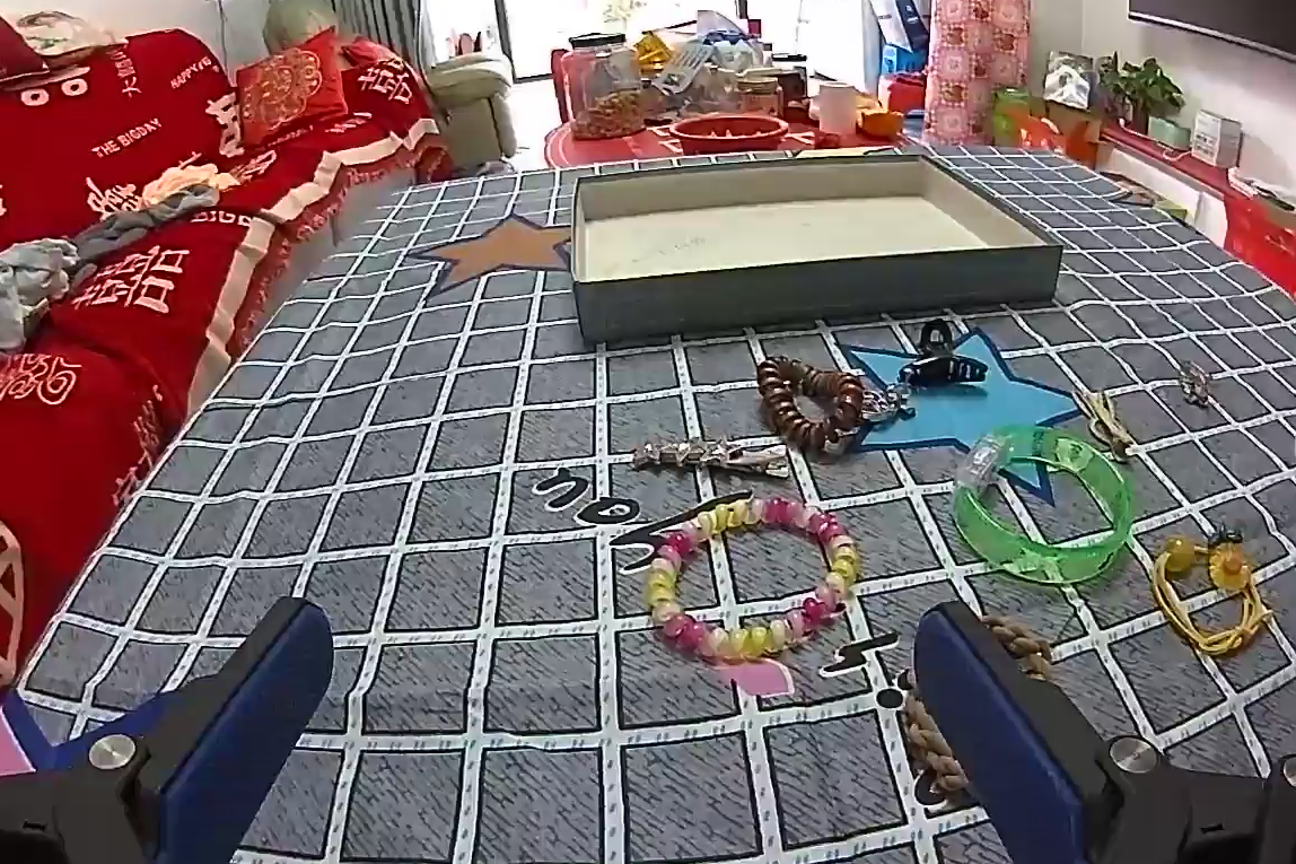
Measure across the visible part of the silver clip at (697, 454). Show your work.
Physical span ≈ 6.2 cm
Edges: (634, 451), (788, 460)
Span in the image = √((788 − 634)² + (460 − 451)²) = 154 px
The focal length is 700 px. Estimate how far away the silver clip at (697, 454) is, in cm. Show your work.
Distance = focal length × physical span ÷ span in the image = 700 × 6.2 ÷ 154 = 28.2 cm
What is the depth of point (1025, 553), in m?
0.20
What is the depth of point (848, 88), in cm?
117.1
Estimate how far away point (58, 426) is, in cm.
64.1
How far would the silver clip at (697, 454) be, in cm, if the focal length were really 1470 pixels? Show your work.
Distance = focal length × physical span ÷ span in the image = 1470 × 6.2 ÷ 154 = 59.2 cm
